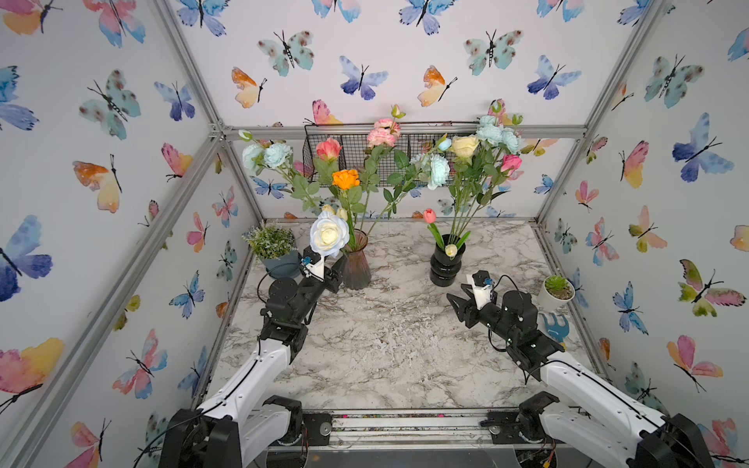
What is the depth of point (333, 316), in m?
0.956
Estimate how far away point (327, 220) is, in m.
0.602
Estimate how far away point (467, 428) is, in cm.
76.4
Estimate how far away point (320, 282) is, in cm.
67.9
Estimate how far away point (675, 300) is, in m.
0.672
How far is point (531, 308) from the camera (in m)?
0.605
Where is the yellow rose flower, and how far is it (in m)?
(463, 146), 0.785 m
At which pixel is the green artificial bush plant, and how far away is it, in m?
(270, 241), 0.935 m
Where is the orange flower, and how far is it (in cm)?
(346, 179), 81.4 cm
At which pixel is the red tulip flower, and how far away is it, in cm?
(430, 216), 82.3 cm
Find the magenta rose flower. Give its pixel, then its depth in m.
(511, 162), 0.782 m
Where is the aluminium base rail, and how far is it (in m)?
(357, 429), 0.766 m
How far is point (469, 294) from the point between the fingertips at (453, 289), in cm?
4.4
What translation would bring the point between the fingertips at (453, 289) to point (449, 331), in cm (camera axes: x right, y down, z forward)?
1.5, 14.9, 12.0
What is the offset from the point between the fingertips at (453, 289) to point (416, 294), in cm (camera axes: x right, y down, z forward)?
-8.3, 4.5, 20.1
